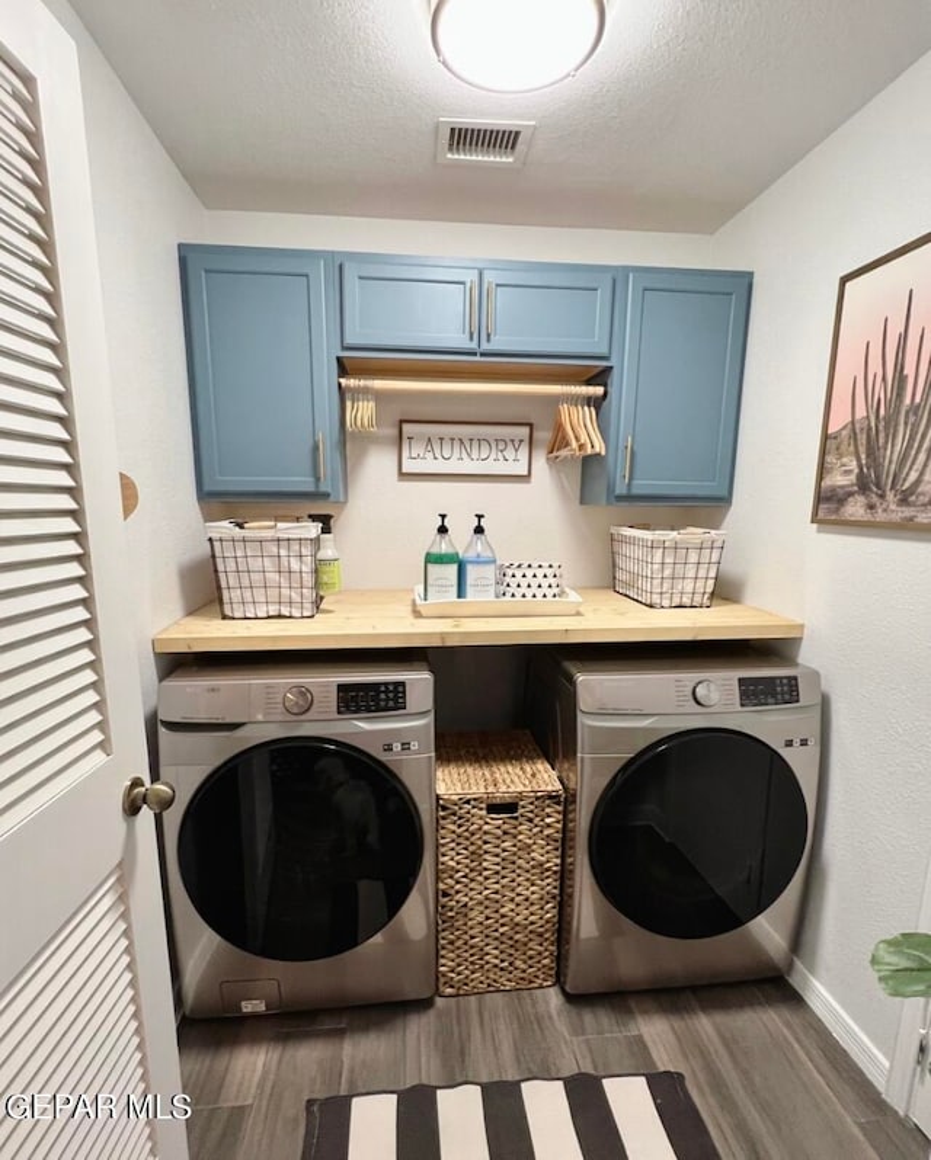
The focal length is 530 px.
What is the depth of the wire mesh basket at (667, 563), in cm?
174.0
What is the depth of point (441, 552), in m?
1.66
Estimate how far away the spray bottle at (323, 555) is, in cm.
187.7
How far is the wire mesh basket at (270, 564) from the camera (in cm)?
155.3
